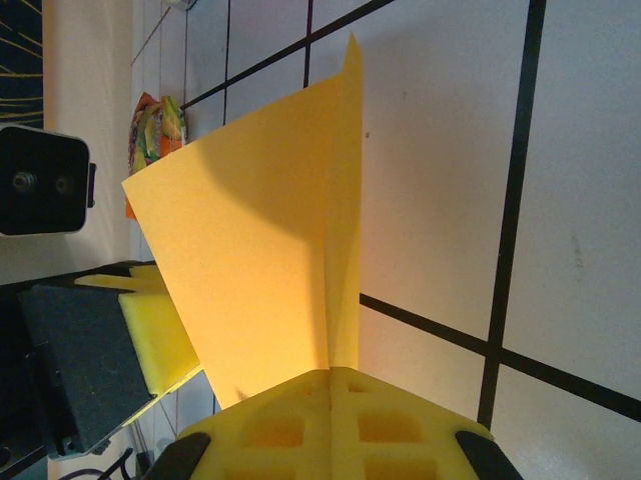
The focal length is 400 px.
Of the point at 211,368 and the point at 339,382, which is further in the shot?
the point at 211,368

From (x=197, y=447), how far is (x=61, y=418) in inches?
4.47

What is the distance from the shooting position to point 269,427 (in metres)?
0.07

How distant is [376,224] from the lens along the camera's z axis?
0.435ft

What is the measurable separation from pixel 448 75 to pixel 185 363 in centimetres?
11.9

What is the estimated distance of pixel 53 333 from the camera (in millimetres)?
131

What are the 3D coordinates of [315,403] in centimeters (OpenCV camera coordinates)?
(-0.1, 2.9, 7.2)

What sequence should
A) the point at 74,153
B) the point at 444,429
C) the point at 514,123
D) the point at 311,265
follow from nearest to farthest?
the point at 444,429, the point at 514,123, the point at 311,265, the point at 74,153

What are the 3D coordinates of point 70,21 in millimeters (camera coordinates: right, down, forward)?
(-373, -333, 586)

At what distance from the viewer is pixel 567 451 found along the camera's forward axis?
0.08 meters

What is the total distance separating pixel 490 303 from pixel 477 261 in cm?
1.1

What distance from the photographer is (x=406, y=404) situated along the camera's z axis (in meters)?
0.07

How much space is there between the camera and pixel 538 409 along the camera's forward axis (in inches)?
3.47

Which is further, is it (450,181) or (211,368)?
(211,368)

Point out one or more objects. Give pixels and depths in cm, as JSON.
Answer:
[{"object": "paper", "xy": [270, 250], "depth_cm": 11.7}]

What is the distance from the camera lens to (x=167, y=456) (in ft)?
0.19

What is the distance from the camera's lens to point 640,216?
72 millimetres

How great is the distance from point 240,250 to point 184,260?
0.02 meters
